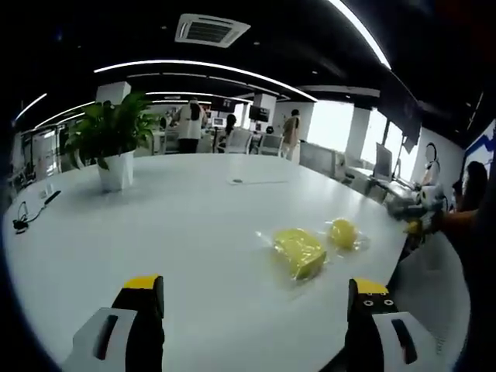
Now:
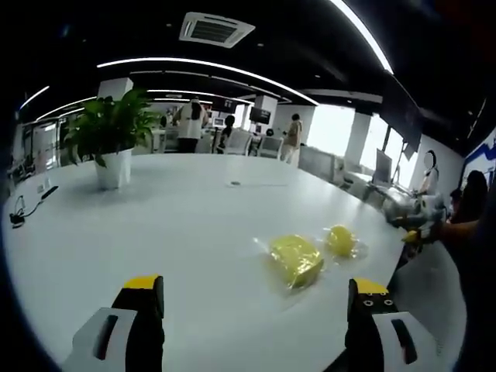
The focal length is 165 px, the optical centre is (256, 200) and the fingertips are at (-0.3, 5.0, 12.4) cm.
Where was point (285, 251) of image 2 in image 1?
[288, 244]
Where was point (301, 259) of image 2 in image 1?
[304, 251]
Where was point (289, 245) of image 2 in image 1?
[292, 238]
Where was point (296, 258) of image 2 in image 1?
[299, 250]
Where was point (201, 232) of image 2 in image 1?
[204, 228]
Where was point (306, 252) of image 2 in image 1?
[309, 244]
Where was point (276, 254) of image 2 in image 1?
[279, 247]
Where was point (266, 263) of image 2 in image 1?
[270, 256]
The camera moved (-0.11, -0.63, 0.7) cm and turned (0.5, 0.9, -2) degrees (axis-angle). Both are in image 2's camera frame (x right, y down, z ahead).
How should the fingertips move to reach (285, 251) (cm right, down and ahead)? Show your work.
In image 1: (288, 244)
Lens distortion: small
With the camera's turn undone = (288, 244) rotated by (-0.5, -0.9, 2) degrees = (284, 246)
Shift in y = 246 - 251 = -5 px, too small to triangulate
Estimated depth: about 27.5 cm
Right of the camera: about 5.1 cm
Down from the camera: about 8.9 cm
From the fingertips = (right, down, depth) - fingertips = (5.1, 8.9, 27.5) - (-0.3, 5.0, 12.4) = (5.4, 3.9, 15.1) cm
Between the fingers? no
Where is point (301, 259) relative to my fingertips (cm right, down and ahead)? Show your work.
In image 1: (304, 251)
Lens distortion: small
With the camera's turn undone = (304, 251) rotated by (-0.5, -0.9, 2) degrees = (300, 254)
Shift in y = 254 - 259 = -5 px, too small to triangulate
Estimated depth: about 26.2 cm
Right of the camera: about 7.7 cm
Down from the camera: about 10.1 cm
From the fingertips = (right, down, depth) - fingertips = (7.7, 10.1, 26.2) - (-0.3, 5.0, 12.4) = (8.0, 5.1, 13.8) cm
Between the fingers? no
